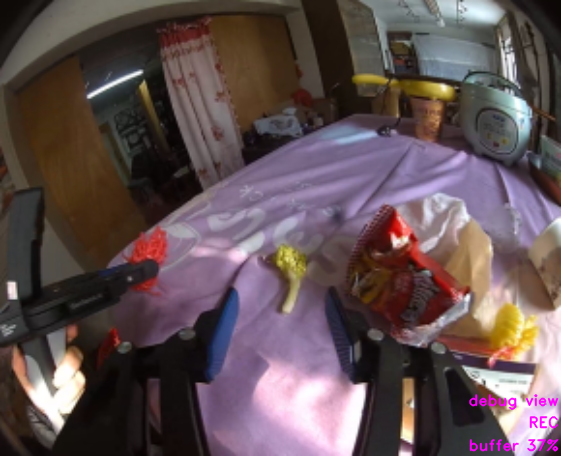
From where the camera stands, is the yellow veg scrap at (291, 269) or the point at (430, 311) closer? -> the point at (430, 311)
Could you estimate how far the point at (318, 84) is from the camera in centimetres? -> 208.8 centimetres
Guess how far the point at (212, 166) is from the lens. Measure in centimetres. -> 177.3 centimetres
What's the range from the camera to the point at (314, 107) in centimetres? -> 206.2 centimetres
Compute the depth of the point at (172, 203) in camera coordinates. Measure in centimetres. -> 293.8 centimetres
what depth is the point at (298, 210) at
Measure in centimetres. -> 30.7 centimetres
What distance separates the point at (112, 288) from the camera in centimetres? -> 11.7 centimetres
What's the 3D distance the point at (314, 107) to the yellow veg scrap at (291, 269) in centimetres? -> 230.3 centimetres
